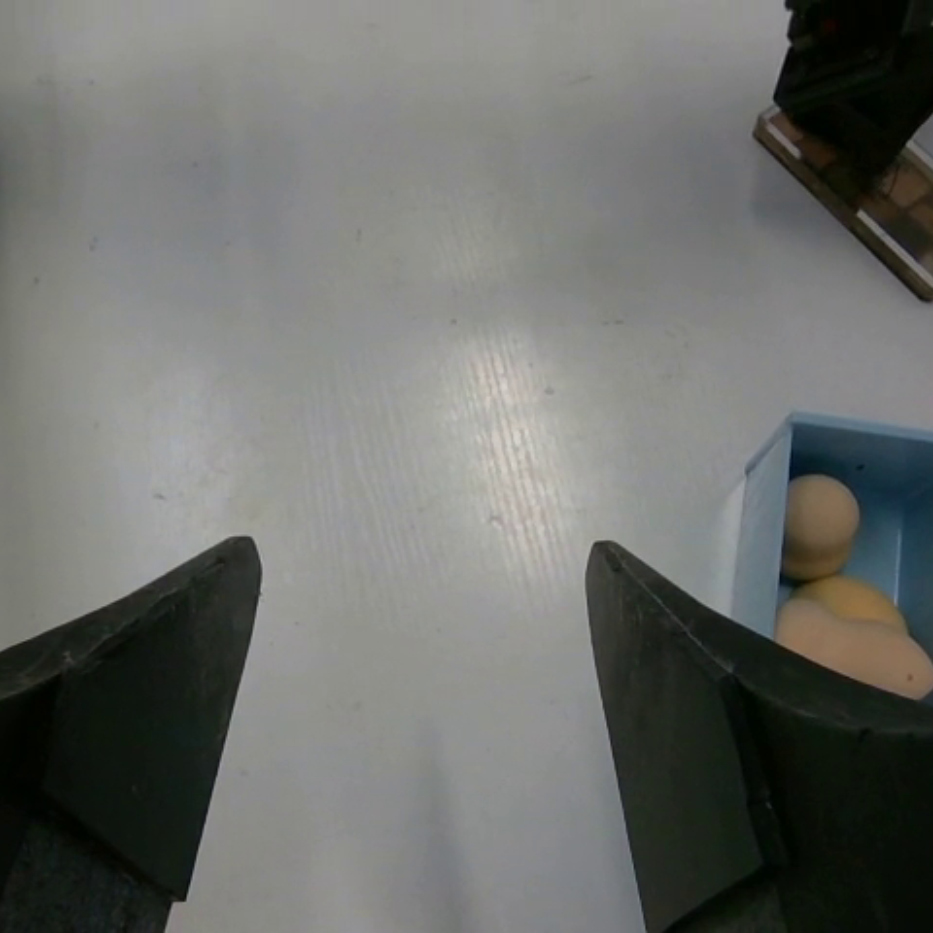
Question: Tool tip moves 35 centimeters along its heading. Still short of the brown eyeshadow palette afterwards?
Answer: No.

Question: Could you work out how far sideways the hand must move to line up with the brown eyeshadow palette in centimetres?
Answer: right 23.8

